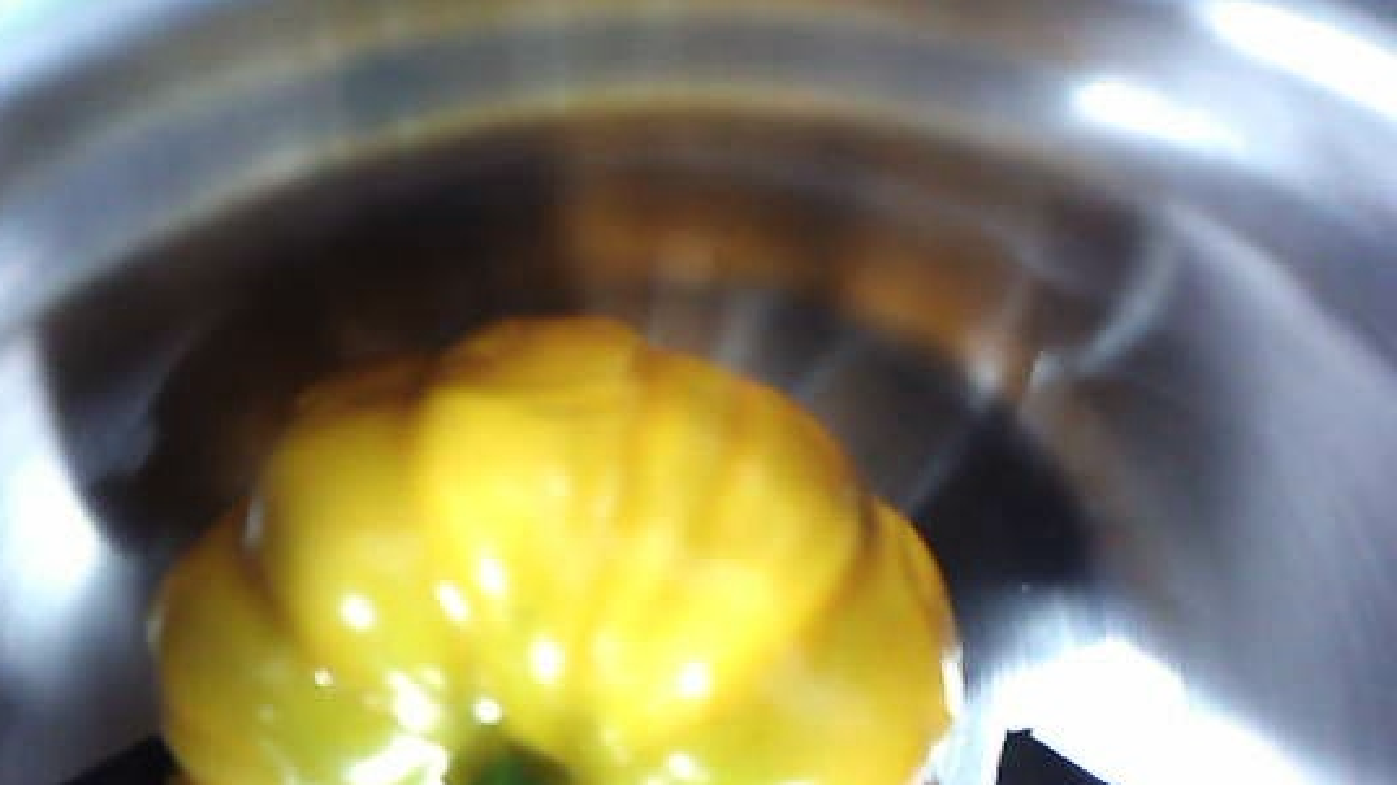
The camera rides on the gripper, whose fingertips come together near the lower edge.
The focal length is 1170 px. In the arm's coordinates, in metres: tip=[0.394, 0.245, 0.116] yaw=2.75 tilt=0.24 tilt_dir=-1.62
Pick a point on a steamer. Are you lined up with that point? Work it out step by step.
Steamer: pixel (591, 84)
Going straight down, the gripper lands at: (594, 774)
Offset right in the picture ~ -0.003 m
Offset up in the picture ~ 0.072 m
Picture right, in the arm's axes = (cos(yaw), sin(yaw)) = (cos(2.75), sin(2.75)) = (-0.924, 0.382)
Picture up, in the arm's axes = (-sin(yaw), cos(yaw)) = (-0.382, -0.924)
Move = offset right * picture right + offset up * picture up = -0.003 * (-0.924, 0.382) + 0.072 * (-0.382, -0.924) = (-0.025, -0.068) m
Goal = tip + move = (0.394, 0.245) + (-0.025, -0.068) = (0.369, 0.177) m
Length of the move = sqrt((-0.025)**2 + (-0.068)**2) = 0.072 m
Lined up (within 0.02 m)? 0.072 >= 0.02, so no
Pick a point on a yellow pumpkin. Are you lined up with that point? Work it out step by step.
Yellow pumpkin: pixel (565, 682)
Going straight down, the gripper lands at: (594, 774)
Offset right in the picture ~ 0.000 m
Offset up in the picture ~ 0.018 m
Picture right, in the arm's axes = (cos(yaw), sin(yaw)) = (cos(2.75), sin(2.75)) = (-0.924, 0.382)
Picture up, in the arm's axes = (-sin(yaw), cos(yaw)) = (-0.382, -0.924)
Move = offset right * picture right + offset up * picture up = 0.000 * (-0.924, 0.382) + 0.018 * (-0.382, -0.924) = (-0.007, -0.017) m
Goal = tip + move = (0.394, 0.245) + (-0.007, -0.017) = (0.387, 0.228) m
Length of the move = sqrt((-0.007)**2 + (-0.017)**2) = 0.018 m
Lined up (within 0.02 m)? 0.018 < 0.02, so yes
